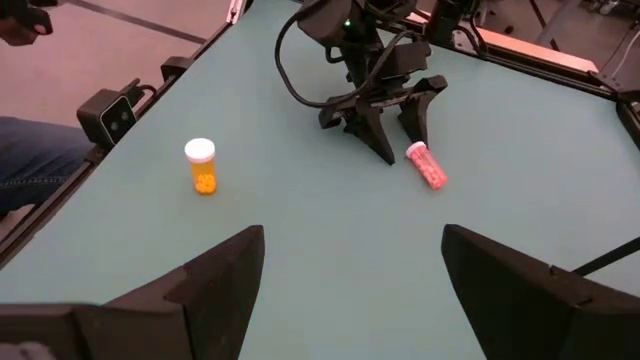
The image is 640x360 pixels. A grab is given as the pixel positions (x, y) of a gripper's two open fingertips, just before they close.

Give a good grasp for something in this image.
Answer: [[179, 167], [227, 170]]

